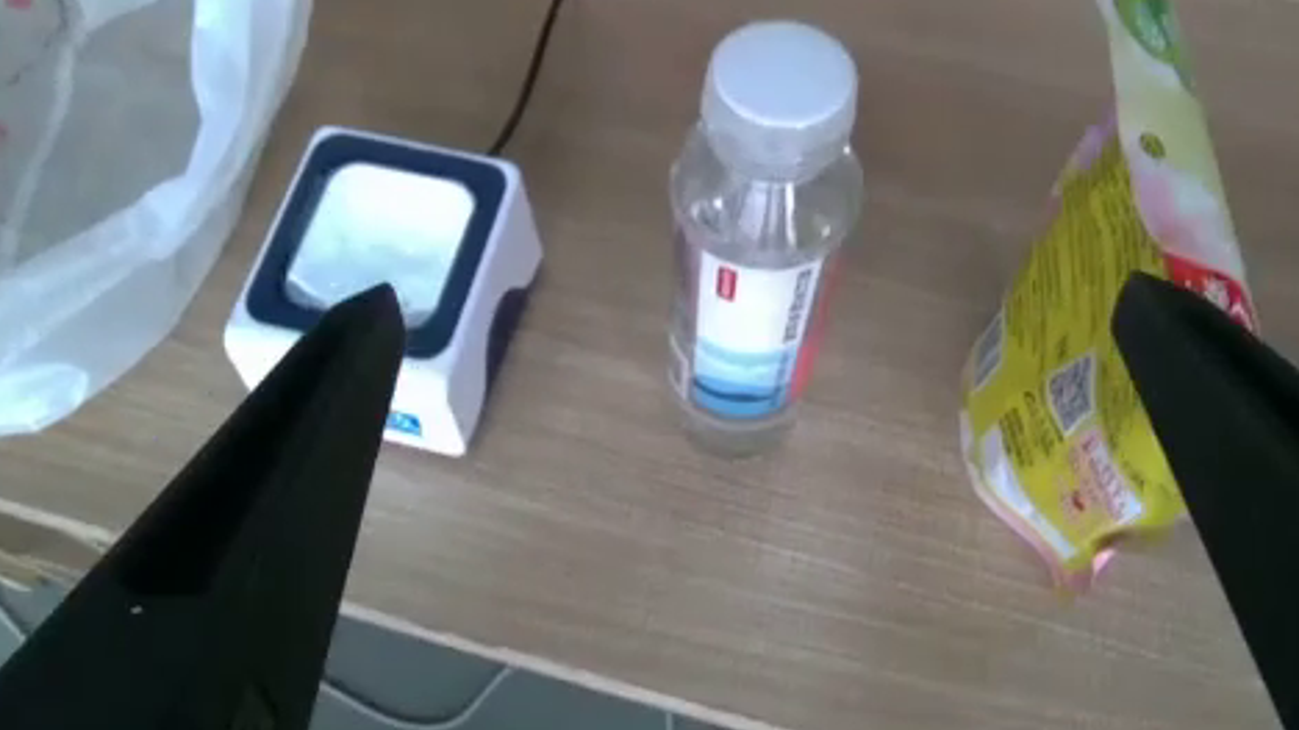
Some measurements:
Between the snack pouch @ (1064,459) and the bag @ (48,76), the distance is 50.4 cm.
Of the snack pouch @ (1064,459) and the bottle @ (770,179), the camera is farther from the snack pouch.
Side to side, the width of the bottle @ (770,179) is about 4.7 cm.
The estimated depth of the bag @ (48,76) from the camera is 45.7 cm.
